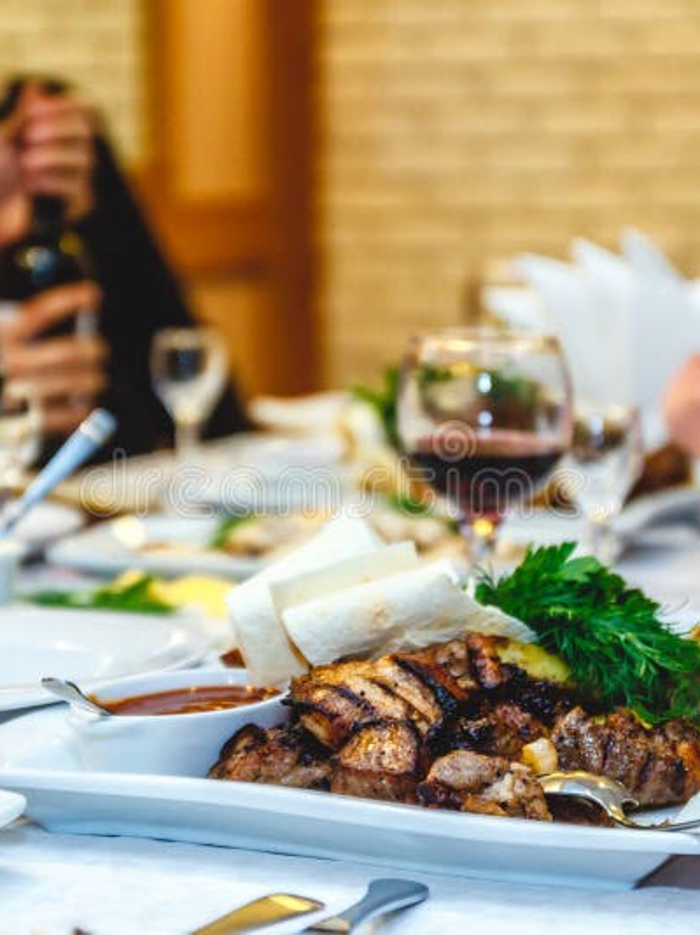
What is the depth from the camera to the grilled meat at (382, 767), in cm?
113.0
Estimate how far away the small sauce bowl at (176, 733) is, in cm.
115.2
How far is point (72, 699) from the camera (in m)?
1.150
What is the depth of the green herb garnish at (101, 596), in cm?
146.3
